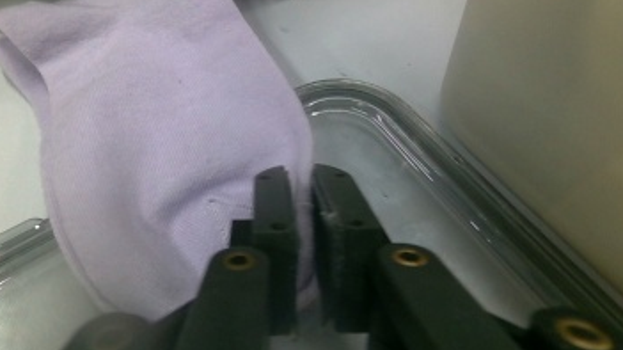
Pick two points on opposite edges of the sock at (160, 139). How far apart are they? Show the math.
True size ≈ 8.1 cm
Endpoints: (44, 178), (295, 96)
Size in the image = √((295 − 44)² + (178 − 96)²) = 264 px
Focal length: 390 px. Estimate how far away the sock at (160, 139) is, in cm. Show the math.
Distance from the camera = focal length × true size / size in the image = 390 × 8.1 / 264 = 12.0 cm
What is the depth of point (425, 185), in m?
0.123
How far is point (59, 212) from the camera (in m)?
0.105
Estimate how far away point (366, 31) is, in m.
0.160
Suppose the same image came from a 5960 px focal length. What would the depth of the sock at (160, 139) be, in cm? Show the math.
Distance from the camera = focal length × true size / size in the image = 5960 × 8.1 / 264 = 182.9 cm
